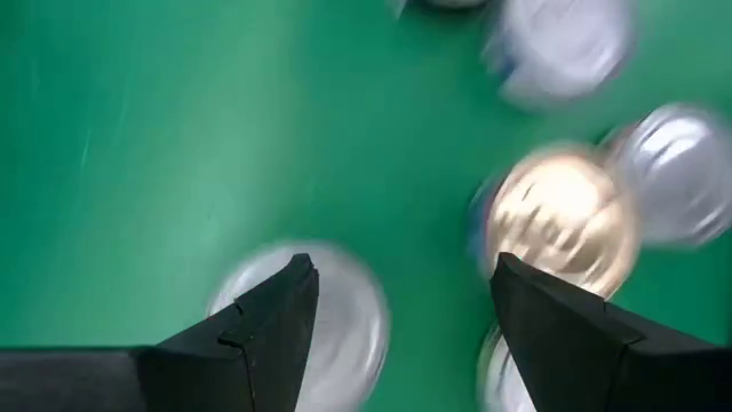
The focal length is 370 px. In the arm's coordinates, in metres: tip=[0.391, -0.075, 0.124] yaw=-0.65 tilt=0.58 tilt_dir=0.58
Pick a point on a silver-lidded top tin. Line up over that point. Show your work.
Silver-lidded top tin: pixel (669, 156)
Going straight down, the gripper lands at: (355, 277)
Offset right in the image ≈ 0.196 m
Offset up in the image ≈ 0.073 m
Image right, in the arm's axes = (cos(yaw), sin(yaw)) = (cos(-0.65), sin(-0.65)) = (0.796, -0.605)
Image up, in the arm's axes = (-sin(yaw), cos(yaw)) = (0.605, 0.796)
Move = offset right × image right + offset up × image up = 0.196 × (0.796, -0.605) + 0.073 × (0.605, 0.796) = (0.200, -0.060) m
Goal = tip + move = (0.391, -0.075) + (0.200, -0.060) = (0.591, -0.135) m
Distance to move = √(0.200² + (-0.060)²) = 0.209 m
Already lined up (within 0.02 m)? 0.209 ≥ 0.02, so no
